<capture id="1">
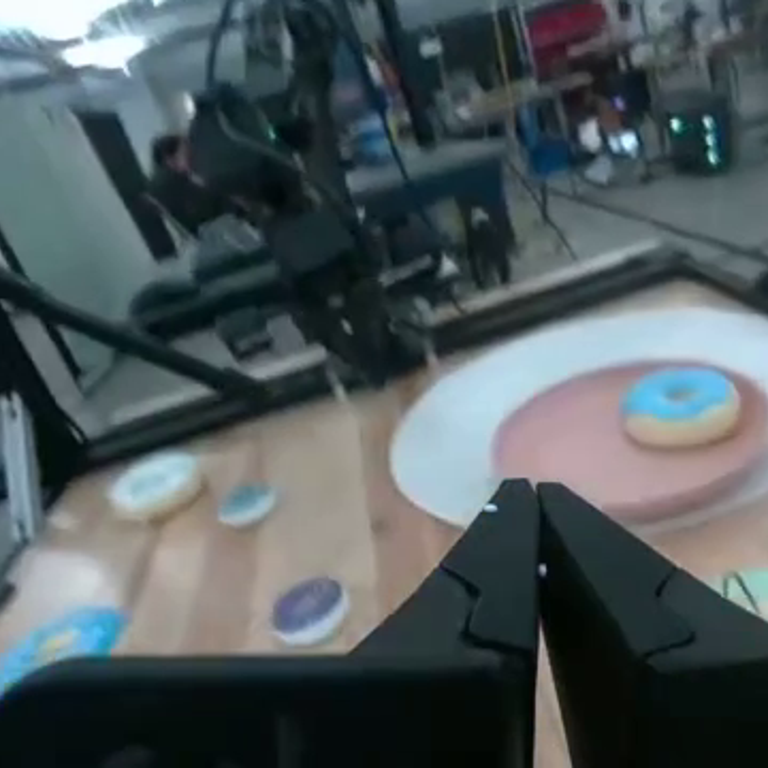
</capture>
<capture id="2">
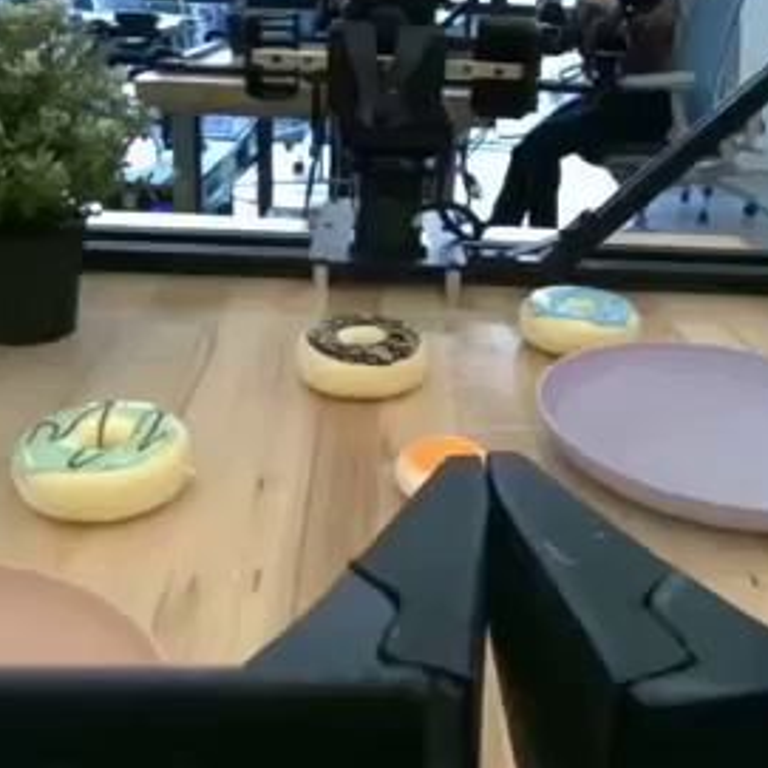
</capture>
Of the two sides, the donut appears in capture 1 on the right.
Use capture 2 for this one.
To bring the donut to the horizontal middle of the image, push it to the right.
